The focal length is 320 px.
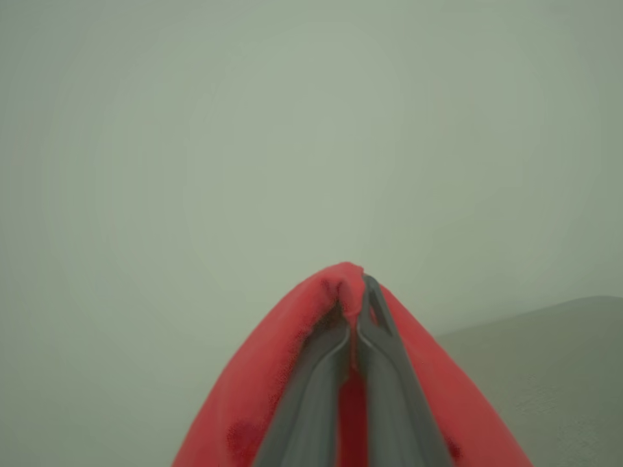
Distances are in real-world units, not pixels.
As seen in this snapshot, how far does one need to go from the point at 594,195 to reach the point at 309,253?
82.4 centimetres

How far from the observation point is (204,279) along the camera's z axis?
28.70 inches

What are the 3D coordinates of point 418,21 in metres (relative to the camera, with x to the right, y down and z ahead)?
(0.240, -0.475, 0.722)

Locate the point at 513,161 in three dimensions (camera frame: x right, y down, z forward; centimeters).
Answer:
(51.8, -18.9, 78.7)

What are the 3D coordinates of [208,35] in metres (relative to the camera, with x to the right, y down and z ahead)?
(-0.200, -0.387, 0.681)

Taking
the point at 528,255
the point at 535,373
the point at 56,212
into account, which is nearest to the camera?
the point at 535,373

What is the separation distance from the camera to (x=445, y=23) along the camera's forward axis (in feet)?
2.39

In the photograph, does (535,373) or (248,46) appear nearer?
(535,373)

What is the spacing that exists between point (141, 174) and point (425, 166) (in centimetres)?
61.6

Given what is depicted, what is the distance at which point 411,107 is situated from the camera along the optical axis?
0.74 meters

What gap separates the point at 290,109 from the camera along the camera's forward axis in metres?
0.71

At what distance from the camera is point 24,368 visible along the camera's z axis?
679 mm

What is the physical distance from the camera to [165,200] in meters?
0.70

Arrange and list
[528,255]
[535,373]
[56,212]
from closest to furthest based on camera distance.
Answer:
[535,373] → [56,212] → [528,255]

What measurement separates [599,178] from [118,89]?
1188 mm

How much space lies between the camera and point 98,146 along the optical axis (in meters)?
0.67

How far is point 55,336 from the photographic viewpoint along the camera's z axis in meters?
0.69

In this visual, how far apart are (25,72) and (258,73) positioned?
0.41 m

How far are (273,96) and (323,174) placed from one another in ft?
0.62

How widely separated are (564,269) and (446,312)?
392 millimetres

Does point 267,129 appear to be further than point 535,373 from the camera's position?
Yes

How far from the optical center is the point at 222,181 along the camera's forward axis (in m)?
0.71

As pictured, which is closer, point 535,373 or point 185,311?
point 535,373
